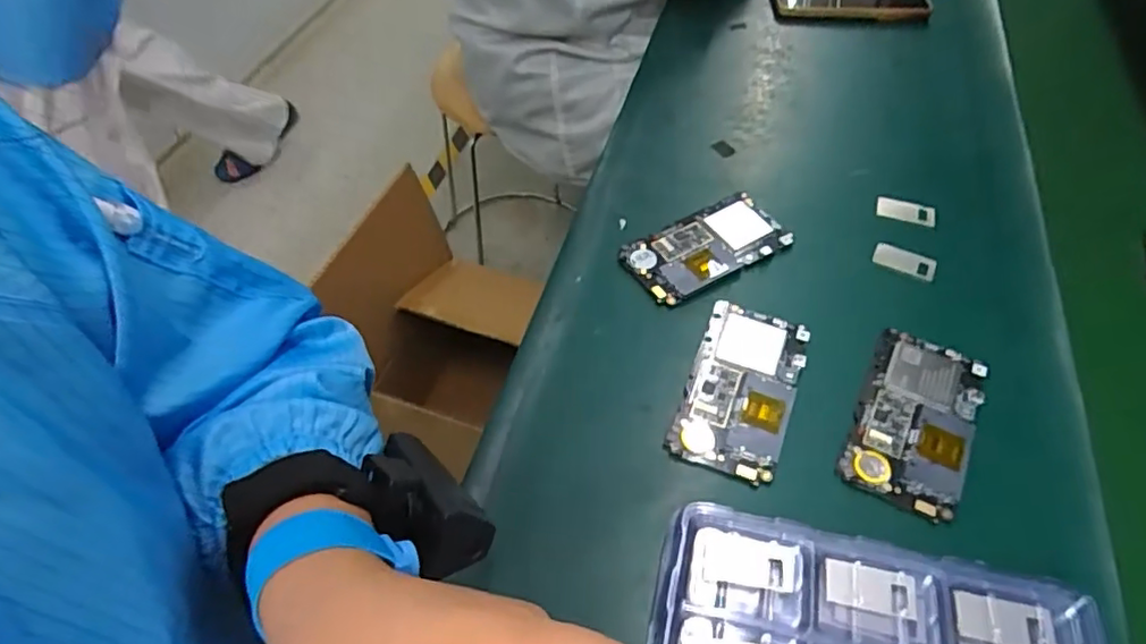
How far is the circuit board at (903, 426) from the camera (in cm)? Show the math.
Endpoints: (945, 346), (891, 502)
True span ~ 10.2 cm
Span in pixels = sqrt((945 - 891)**2 + (502 - 346)**2) = 165 px
Focal length ~ 670 px
Distance from the camera = focal length * true span / span in pixels = 670 * 10.2 / 165 = 41.4 cm
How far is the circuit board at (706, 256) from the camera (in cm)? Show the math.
Endpoints: (638, 282), (768, 214)
True span ~ 11.1 cm
Span in pixels = sqrt((768 - 638)**2 + (282 - 214)**2) = 147 px
Distance from the camera = focal length * true span / span in pixels = 670 * 11.1 / 147 = 50.6 cm
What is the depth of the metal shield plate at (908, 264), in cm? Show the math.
Endpoints: (873, 251), (935, 272)
True span ~ 4.9 cm
Span in pixels = sqrt((935 - 873)**2 + (272 - 251)**2) = 65 px
Distance from the camera = focal length * true span / span in pixels = 670 * 4.9 / 65 = 50.5 cm
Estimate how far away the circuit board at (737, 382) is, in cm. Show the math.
Endpoints: (772, 316), (716, 470)
True span ~ 10.6 cm
Span in pixels = sqrt((772 - 716)**2 + (470 - 316)**2) = 164 px
Distance from the camera = focal length * true span / span in pixels = 670 * 10.6 / 164 = 43.3 cm
